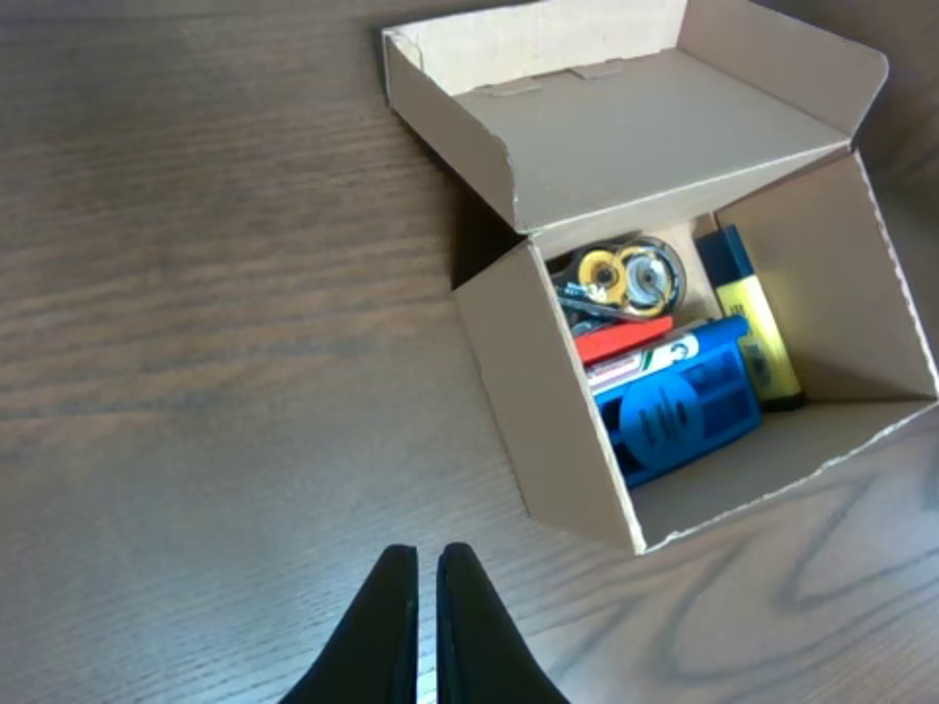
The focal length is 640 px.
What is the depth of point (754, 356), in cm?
38.4
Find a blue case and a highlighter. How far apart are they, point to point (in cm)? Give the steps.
Blue case: pixel (685, 409), depth: about 34.9 cm
Highlighter: pixel (720, 247), depth: about 38.1 cm
Difference across the image: about 10.1 cm
Depth difference = 38.1 - 34.9 = 3.2 cm
Total distance = sqrt(difference across the image^2 + depth difference^2) = sqrt(10.1^2 + 3.2^2) = 10.6 cm
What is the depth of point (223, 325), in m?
0.312
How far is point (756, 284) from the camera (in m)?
0.377
